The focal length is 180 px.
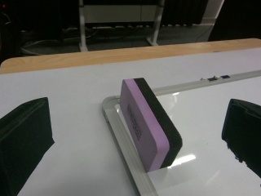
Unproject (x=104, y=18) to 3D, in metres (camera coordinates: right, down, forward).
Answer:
(-0.258, -0.768, 1.694)

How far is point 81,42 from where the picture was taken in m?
1.79

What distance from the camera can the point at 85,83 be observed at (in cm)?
30.9

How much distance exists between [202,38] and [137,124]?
2542mm

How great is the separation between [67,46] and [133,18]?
2.389 feet

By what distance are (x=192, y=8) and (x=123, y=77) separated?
2.51m

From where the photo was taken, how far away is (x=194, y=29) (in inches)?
102.75

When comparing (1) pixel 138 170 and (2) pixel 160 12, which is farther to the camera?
(2) pixel 160 12

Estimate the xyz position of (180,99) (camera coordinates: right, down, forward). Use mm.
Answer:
(80, 3, 291)

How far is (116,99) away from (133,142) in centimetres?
7.8

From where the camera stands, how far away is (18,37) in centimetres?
157.4

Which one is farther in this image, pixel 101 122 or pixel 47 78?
pixel 47 78

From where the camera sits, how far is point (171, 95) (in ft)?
0.97

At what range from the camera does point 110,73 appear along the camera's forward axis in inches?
13.41

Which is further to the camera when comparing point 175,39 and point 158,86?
point 175,39

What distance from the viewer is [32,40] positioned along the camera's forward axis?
5.707 feet

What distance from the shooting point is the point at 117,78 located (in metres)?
0.33
